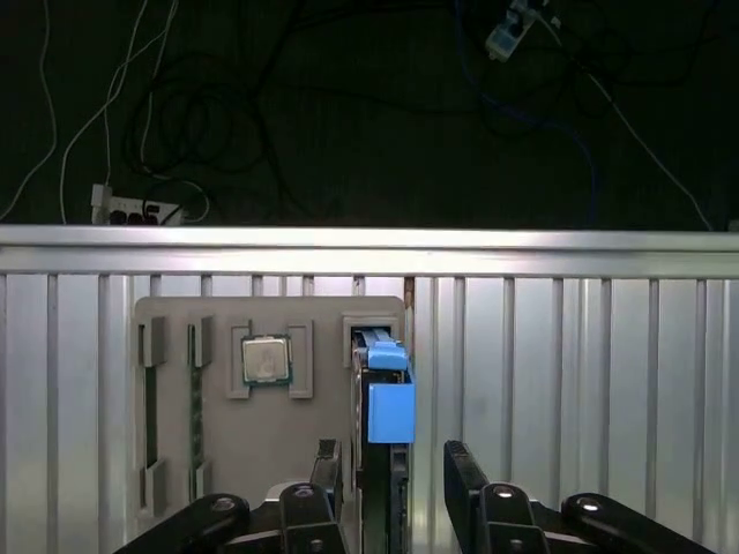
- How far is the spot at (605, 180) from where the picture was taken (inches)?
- Approx. 47.5 in
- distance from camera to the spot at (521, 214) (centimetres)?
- Approx. 119.7 cm
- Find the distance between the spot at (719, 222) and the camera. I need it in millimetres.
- Approx. 1216 mm
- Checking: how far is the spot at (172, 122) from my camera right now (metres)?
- Approx. 1.164 m
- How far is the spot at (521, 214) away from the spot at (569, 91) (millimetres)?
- Approx. 349 mm
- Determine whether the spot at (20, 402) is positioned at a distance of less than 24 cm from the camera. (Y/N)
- N
